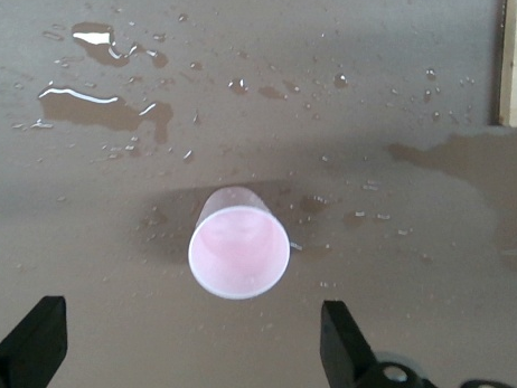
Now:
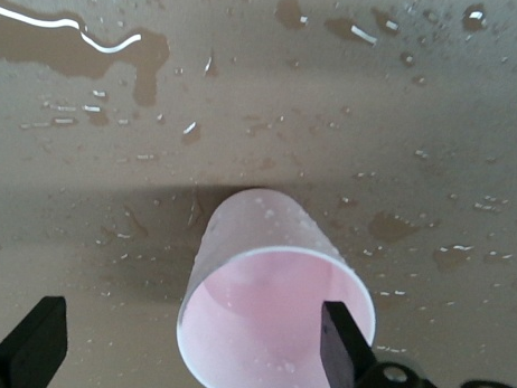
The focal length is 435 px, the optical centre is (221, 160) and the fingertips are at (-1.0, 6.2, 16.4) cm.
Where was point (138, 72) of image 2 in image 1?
[156, 125]
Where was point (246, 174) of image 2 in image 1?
[223, 179]
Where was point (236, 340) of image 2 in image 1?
[222, 270]
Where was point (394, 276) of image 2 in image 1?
[320, 235]
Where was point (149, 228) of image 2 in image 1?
[168, 217]
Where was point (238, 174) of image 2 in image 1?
[218, 179]
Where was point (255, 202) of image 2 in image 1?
[228, 193]
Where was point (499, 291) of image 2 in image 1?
[387, 240]
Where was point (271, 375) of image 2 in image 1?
[242, 284]
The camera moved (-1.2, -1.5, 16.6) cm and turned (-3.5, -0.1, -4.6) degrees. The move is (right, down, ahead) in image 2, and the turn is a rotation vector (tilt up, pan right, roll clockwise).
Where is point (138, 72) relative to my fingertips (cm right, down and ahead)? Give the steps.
In image 1: (156, 125)
Lens distortion: small
Without the rotation = (156, 125) rotated by (3.5, 0.1, 4.6) degrees = (160, 93)
Shift in x = 160 - 138 = 22 px
Pixels from centre = 160 - 221 = -61 px
Depth = (focal length * move right - pixels from centre * move ahead) / shift = (435 * (-1.2) - (-61) * 16.6) / 22 = (-522 - (-1012.6)) / 22 = 490.6 / 22 = 22.3 cm
Right of the camera = (x - centre x) * depth / focal length = (138 - 221) * 22.3 / 435 = -4.3 cm
Down from the camera = (y - centre y) * depth / focal length = (72 - 160) * 22.3 / 435 = -4.5 cm
From the fingertips = (right, down, depth) - fingertips = (-4.3, -4.5, 22.3) - (-1.0, 6.2, 16.4) = (-3.3, -10.7, 5.9) cm
Would closing now pinch that exact spot? no
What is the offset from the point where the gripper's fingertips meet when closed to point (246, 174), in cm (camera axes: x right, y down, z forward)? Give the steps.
In image 1: (223, 179)
Lens distortion: small
Without the rotation = (223, 179) rotated by (3.5, 0.1, 4.6) degrees = (223, 153)
Shift in x = 223 - 246 = -23 px
Pixels from centre = 223 - 221 = 2 px
Depth = (focal length * move right - pixels from centre * move ahead) / shift = (435 * (-1.2) - 2 * 16.6) / (-23) = (-522 - 33.2) / (-23) = -555.2 / (-23) = 24.1 cm
Right of the camera = (x - centre x) * depth / focal length = (246 - 221) * 24.1 / 435 = 1.4 cm
Down from the camera = (y - centre y) * depth / focal length = (174 - 160) * 24.1 / 435 = 0.8 cm
From the fingertips = (right, down, depth) - fingertips = (1.4, 0.8, 24.1) - (-1.0, 6.2, 16.4) = (2.4, -5.4, 7.7) cm
Would closing now pinch that exact spot? no
